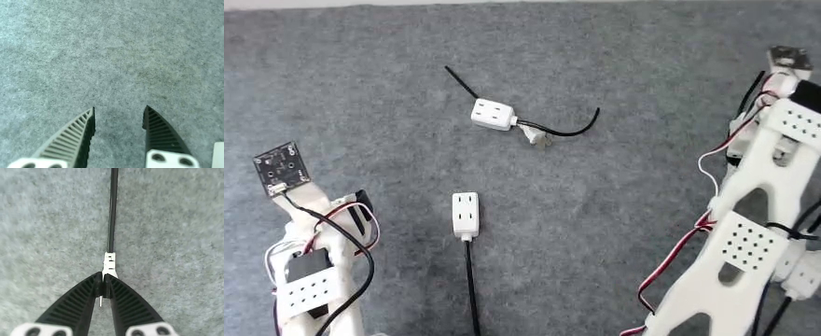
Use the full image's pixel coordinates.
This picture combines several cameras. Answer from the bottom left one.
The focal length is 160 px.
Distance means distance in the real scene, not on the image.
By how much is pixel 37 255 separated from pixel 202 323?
184 millimetres

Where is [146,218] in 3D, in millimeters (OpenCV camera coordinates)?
(27, -30, 138)

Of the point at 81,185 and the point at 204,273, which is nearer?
the point at 81,185

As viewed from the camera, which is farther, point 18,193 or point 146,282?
point 146,282

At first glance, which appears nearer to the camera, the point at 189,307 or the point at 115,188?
the point at 115,188

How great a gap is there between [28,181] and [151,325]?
13.7 cm

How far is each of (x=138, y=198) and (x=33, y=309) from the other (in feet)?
0.491

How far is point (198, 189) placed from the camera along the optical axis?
5.20 inches

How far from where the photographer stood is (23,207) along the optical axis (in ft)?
0.435

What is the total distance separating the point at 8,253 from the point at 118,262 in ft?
0.332

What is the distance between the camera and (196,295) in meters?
0.161

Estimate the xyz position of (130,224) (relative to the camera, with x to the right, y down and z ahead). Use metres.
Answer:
(0.013, -0.024, 0.140)

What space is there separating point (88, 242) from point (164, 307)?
103 mm

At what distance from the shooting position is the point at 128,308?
9.1cm

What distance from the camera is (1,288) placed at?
155 mm

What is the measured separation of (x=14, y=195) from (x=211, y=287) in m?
0.199

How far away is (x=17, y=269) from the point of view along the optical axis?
15.0cm

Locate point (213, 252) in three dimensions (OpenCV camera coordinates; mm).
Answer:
(92, 1, 148)

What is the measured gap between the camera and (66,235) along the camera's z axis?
5.56 inches

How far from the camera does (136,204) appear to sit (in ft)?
0.442

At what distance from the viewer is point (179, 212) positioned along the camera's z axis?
0.137 m
